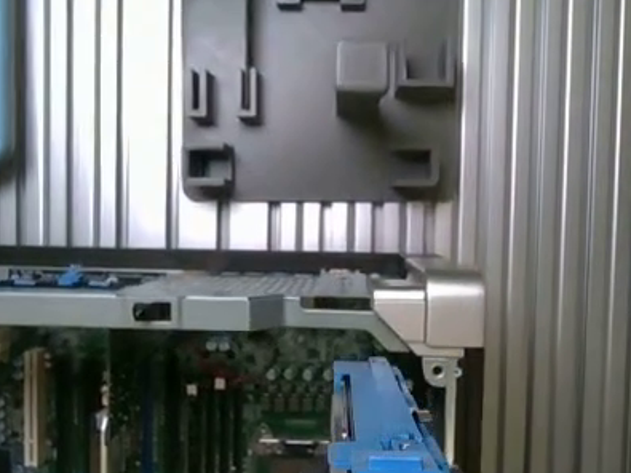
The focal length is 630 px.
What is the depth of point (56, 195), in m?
0.481
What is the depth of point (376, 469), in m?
0.108
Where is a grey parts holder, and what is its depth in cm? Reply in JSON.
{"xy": [321, 13], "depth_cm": 46.9}
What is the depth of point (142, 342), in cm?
46.5
